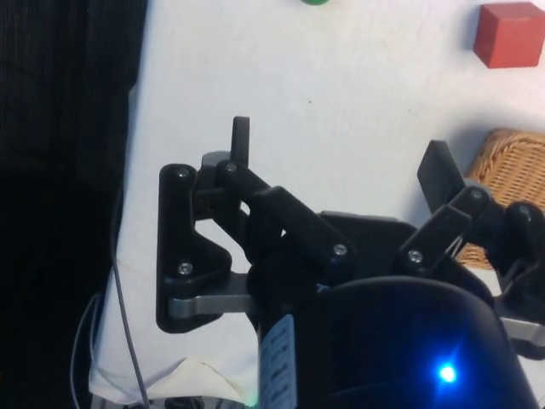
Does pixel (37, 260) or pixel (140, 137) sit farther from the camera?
Pixel (37, 260)
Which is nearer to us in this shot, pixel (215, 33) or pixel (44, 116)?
Pixel (215, 33)
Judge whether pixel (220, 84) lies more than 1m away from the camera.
No
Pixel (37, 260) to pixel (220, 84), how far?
Roughly 1.02m
